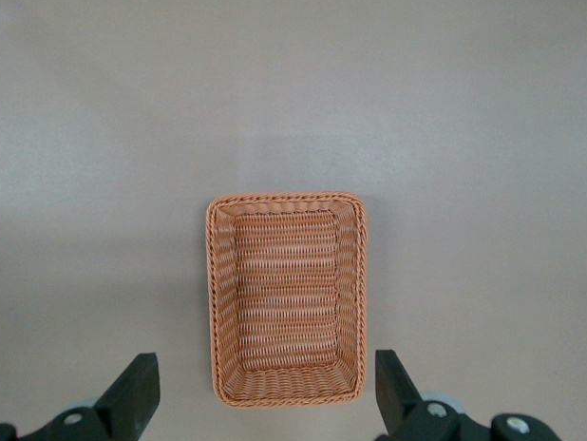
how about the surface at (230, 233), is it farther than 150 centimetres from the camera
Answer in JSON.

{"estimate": false}

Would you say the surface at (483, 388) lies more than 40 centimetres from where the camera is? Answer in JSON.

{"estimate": true}

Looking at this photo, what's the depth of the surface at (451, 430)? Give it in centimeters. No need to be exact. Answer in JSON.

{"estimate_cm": 10}

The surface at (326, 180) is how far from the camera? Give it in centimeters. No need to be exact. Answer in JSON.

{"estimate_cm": 62}

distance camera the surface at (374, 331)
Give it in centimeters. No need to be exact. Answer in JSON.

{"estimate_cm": 64}

